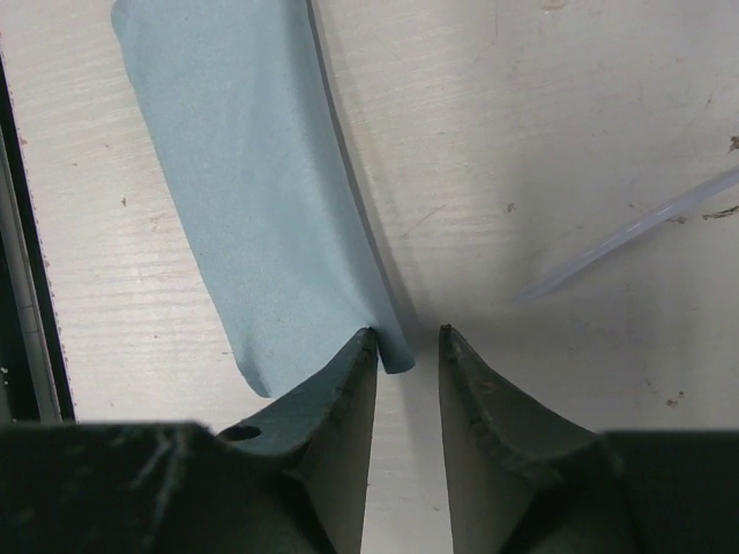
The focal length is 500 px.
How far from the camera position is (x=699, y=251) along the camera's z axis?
0.414 ft

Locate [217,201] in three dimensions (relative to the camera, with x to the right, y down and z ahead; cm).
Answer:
(-4.9, -2.5, 16.8)

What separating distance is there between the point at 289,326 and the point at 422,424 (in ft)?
0.176

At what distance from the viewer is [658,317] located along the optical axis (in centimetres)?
13.2

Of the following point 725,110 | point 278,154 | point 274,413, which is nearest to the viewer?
point 274,413

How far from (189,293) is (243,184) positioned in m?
0.044

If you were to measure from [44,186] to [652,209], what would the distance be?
205 mm

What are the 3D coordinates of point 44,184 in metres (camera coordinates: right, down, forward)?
(-0.118, -0.034, 0.191)

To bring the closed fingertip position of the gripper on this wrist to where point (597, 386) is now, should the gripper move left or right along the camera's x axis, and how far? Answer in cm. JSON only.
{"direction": "right", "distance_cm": 5.5}

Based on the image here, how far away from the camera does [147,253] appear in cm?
18.1

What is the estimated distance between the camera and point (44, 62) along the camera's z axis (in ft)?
0.601

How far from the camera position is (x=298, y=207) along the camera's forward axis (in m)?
0.160

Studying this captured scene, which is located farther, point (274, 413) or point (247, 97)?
point (247, 97)

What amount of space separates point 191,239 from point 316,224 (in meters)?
0.047

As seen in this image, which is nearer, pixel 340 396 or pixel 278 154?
pixel 340 396

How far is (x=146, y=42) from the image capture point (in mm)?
168

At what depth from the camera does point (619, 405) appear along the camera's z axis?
138 mm

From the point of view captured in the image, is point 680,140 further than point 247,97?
No

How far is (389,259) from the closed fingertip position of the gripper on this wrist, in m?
0.026

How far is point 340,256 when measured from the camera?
154 millimetres

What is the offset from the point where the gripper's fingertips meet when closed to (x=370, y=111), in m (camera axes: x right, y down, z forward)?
(-0.011, -0.068, 0.000)

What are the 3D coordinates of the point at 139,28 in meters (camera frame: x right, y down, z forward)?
(-0.075, -0.081, 0.169)

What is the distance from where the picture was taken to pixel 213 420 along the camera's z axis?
0.182 metres

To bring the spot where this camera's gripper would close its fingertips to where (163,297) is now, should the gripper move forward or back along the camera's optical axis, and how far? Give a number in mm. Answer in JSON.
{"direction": "forward", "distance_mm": 33}

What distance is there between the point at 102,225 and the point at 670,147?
185mm

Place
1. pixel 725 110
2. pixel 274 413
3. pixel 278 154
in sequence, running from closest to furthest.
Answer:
pixel 274 413
pixel 725 110
pixel 278 154

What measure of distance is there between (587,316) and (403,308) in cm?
5.4
